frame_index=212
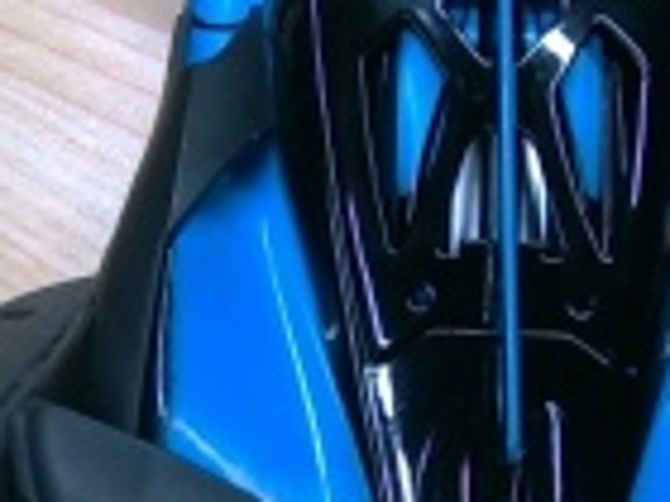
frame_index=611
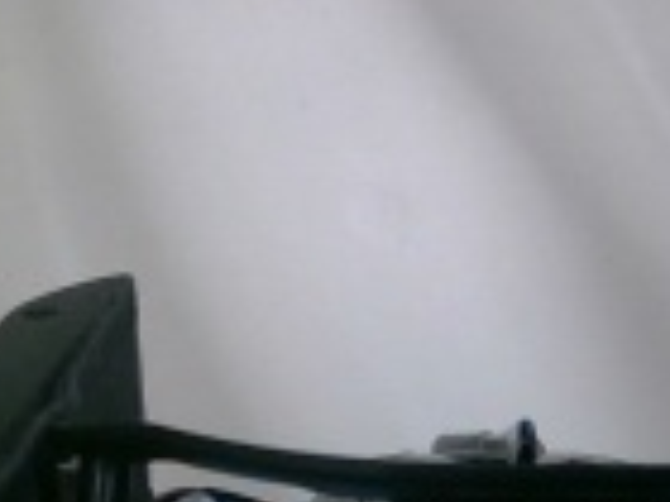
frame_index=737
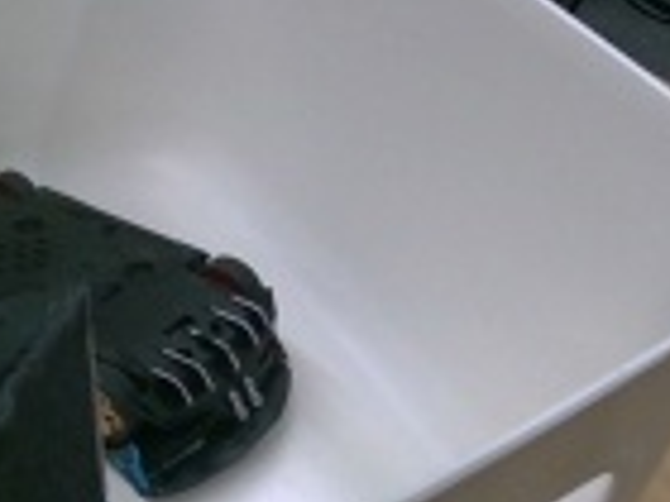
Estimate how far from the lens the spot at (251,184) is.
0.37 m
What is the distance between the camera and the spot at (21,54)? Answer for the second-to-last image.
0.26 m
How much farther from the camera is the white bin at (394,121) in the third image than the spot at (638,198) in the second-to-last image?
0.05 m
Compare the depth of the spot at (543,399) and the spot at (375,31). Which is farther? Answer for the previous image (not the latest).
the spot at (375,31)
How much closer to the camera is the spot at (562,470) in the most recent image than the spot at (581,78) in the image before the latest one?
0.10 m
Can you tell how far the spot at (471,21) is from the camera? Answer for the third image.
0.26 m
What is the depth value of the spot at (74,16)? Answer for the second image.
0.27 m
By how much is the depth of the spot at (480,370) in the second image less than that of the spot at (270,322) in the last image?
0.08 m
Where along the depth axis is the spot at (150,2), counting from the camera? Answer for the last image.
0.35 m
